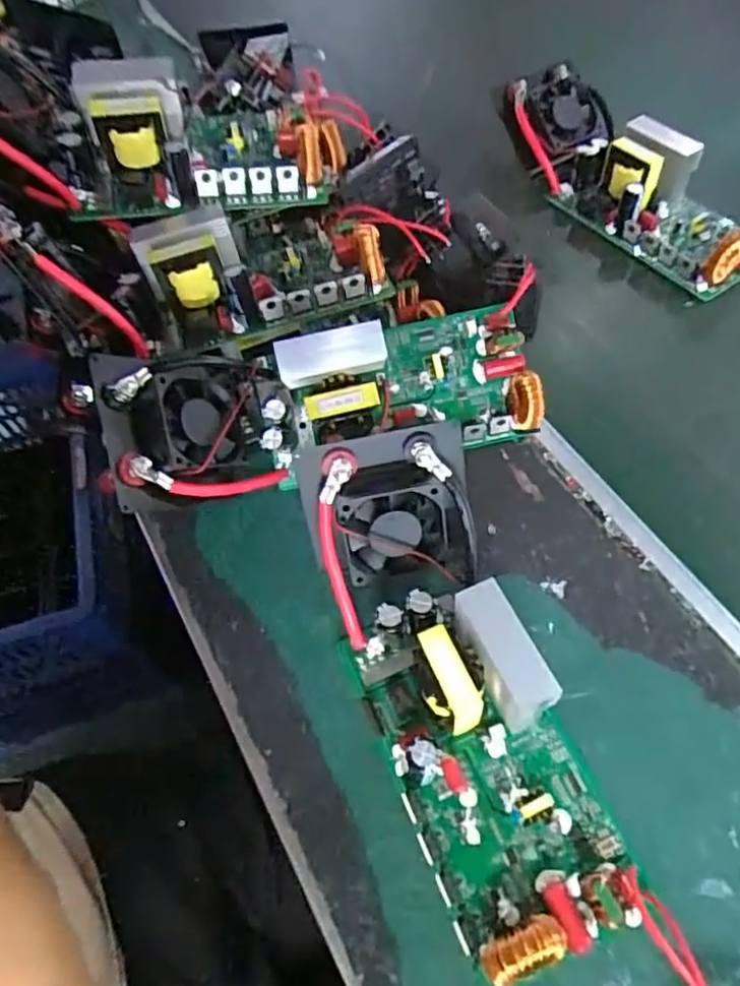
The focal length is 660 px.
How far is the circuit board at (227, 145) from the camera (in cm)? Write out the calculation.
Endpoints: (92, 161), (345, 154)
True size ≈ 19.3 cm
Apparent size = √((345 − 92)² + (161 − 154)²) = 253 px
Distance from the camera = focal length × true size ÷ apparent size = 660 × 19.3 ÷ 253 = 50.3 cm
